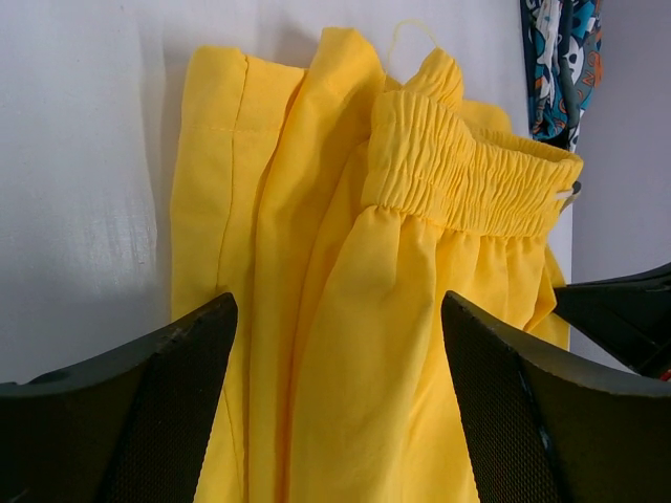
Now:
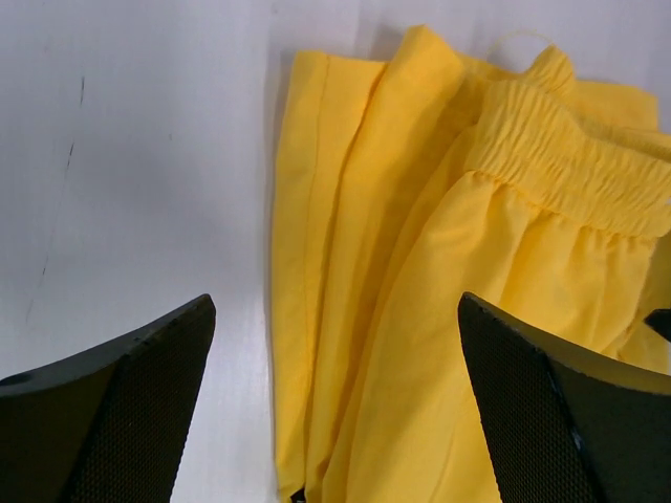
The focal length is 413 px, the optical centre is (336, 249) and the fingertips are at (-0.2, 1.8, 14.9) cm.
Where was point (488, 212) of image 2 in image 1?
[399, 253]
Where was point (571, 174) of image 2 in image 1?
[468, 186]
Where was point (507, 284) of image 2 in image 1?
[432, 319]
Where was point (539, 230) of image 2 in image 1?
[445, 252]
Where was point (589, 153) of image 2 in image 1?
[481, 161]
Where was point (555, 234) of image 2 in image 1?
[461, 253]
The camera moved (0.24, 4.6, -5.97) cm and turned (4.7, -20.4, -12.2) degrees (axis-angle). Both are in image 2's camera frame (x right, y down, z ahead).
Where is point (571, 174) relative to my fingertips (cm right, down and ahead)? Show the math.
Match in image 1: (468, 186)
Lens distortion: small
With the camera's turn undone = (468, 186) rotated by (-4.7, 20.4, 12.2) degrees = (667, 264)
Shift in x = 667 - 571 = 96 px
Pixels from centre = 667 - 336 = 331 px
Depth = (focal length * move right - pixels from centre * move ahead) / shift = (413 * 0.24 - 331 * (-5.97)) / 96 = (99.12 - (-1976.07)) / 96 = 2075.19 / 96 = 21.6 cm
Right of the camera: about 12.4 cm
Down from the camera: about -3.9 cm
Offset = (right, down, depth) - fingertips = (12.4, -3.9, 21.6) - (-0.2, 1.8, 14.9) = (12.6, -5.7, 6.7) cm
Between the fingers? no
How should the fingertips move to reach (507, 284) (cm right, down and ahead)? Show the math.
Match in image 1: (432, 319)
Lens distortion: small
With the camera's turn undone = (432, 319) rotated by (-4.7, 20.4, 12.2) degrees = (586, 409)
Shift in y = 409 - 284 = 125 px
Pixels from centre = 409 - 249 = 160 px
Depth = (focal length * move down - pixels from centre * move ahead) / shift = (413 * 4.6 - 160 * (-5.97)) / 125 = (1899.8 - (-955.2)) / 125 = 2855 / 125 = 22.8 cm
Right of the camera = (x - centre x) * depth / focal length = (507 - 336) * 22.8 / 413 = 9.4 cm
Down from the camera = (y - centre y) * depth / focal length = (284 - 249) * 22.8 / 413 = 1.9 cm
Offset = (right, down, depth) - fingertips = (9.4, 1.9, 22.8) - (-0.2, 1.8, 14.9) = (9.6, 0.1, 7.9) cm
Between the fingers? no
